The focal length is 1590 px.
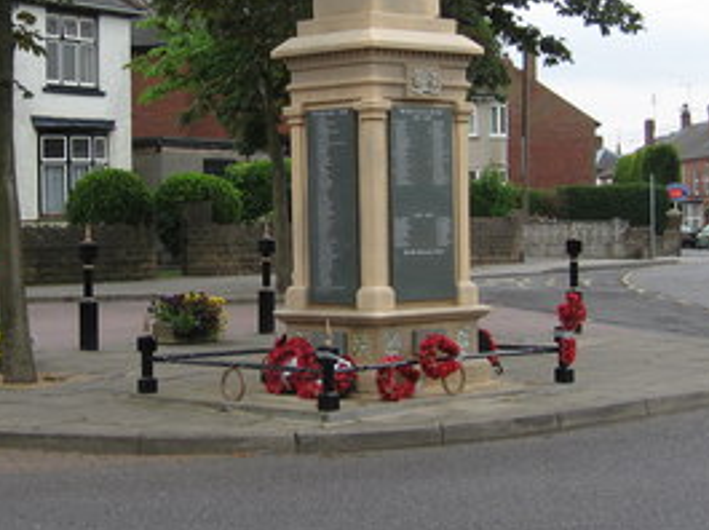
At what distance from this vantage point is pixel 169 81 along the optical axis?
34741 millimetres

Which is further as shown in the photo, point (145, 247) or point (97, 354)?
point (145, 247)

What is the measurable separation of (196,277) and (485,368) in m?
24.2

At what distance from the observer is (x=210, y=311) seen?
707 inches

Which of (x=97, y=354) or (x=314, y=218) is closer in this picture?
(x=314, y=218)

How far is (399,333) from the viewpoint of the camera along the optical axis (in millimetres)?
12747

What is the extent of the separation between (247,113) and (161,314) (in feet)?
42.1

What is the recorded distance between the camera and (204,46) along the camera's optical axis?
97.4ft

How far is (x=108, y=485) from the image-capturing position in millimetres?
9376

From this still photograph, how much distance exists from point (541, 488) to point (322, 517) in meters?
1.49

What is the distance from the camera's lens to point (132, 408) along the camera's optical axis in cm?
1221

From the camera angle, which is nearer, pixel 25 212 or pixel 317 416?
pixel 317 416

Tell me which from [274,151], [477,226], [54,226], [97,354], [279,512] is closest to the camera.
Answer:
[279,512]

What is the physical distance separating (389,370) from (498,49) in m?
7.22

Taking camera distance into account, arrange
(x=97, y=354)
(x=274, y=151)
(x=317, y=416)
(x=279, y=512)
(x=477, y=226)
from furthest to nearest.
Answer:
1. (x=477, y=226)
2. (x=274, y=151)
3. (x=97, y=354)
4. (x=317, y=416)
5. (x=279, y=512)

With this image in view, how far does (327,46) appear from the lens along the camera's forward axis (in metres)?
12.5

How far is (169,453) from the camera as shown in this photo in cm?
1063

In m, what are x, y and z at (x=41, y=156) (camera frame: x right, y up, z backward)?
(-7.45, 2.57, -37.40)

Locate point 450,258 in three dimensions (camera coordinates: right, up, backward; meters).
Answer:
(0.79, 0.06, -13.08)

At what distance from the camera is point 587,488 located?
9.13 meters

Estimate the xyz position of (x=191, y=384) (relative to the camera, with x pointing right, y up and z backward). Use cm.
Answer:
(-140, -102, -1363)

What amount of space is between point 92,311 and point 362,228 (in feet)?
18.8

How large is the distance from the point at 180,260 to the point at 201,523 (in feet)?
98.5
